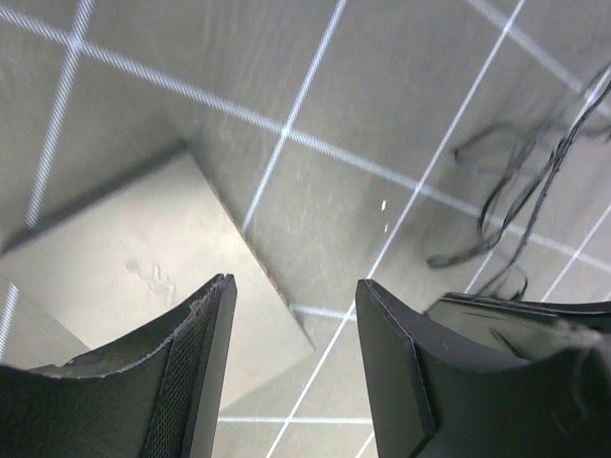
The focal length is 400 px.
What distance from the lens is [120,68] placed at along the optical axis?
0.581 ft

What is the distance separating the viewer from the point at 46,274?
0.590 feet

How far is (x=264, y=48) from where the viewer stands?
196 mm

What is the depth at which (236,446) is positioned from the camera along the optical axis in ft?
1.046

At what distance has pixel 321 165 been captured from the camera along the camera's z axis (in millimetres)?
235

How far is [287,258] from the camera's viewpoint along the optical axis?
0.838 feet

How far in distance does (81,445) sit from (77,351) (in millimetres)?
211

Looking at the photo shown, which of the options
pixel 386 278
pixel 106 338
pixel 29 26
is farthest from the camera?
pixel 386 278

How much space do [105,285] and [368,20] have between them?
19.0cm

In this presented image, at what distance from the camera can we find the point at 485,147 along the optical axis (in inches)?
10.77

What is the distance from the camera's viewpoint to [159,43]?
0.586 ft

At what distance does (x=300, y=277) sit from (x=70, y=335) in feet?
0.463

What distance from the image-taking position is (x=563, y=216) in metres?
0.338

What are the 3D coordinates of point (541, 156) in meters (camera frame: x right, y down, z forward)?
(0.178, -0.054, 0.298)

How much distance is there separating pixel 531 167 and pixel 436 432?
0.288 m

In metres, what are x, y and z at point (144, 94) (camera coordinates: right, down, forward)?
(-0.075, -0.063, 0.185)

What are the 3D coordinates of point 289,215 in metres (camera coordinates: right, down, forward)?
(-0.010, -0.008, 0.242)

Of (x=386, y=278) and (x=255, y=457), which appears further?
(x=255, y=457)

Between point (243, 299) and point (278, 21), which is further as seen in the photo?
point (243, 299)

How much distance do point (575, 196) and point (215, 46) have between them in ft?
1.024

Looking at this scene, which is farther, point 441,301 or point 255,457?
point 255,457

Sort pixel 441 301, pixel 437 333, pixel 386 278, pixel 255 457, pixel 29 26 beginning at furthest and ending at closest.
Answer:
pixel 255 457 → pixel 386 278 → pixel 441 301 → pixel 29 26 → pixel 437 333

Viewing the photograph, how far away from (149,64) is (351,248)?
16.3 centimetres
